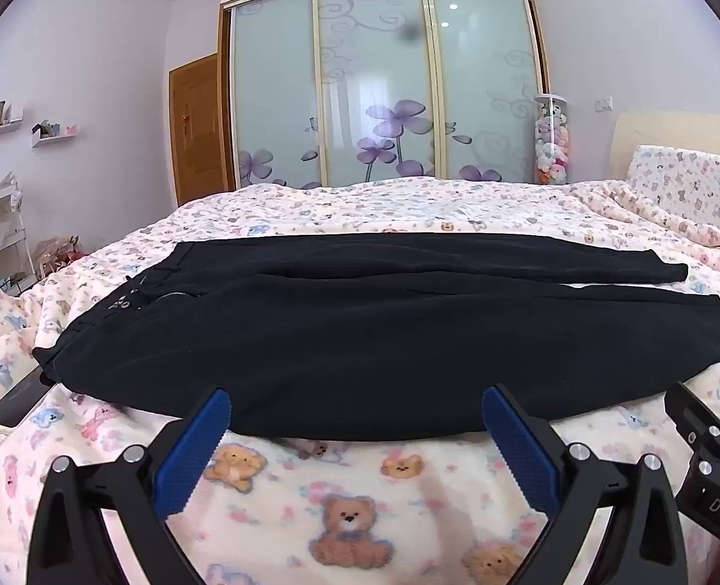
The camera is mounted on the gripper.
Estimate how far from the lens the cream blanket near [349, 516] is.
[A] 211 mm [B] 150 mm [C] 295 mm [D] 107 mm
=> D
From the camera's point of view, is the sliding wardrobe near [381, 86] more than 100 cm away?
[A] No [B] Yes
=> B
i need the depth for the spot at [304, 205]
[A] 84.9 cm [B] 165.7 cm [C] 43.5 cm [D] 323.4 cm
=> A
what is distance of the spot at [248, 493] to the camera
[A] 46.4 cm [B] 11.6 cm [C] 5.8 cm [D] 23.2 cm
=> B
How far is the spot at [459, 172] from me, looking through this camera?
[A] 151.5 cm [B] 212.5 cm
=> B
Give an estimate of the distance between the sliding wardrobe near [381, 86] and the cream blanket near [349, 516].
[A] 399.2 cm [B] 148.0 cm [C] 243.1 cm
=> C
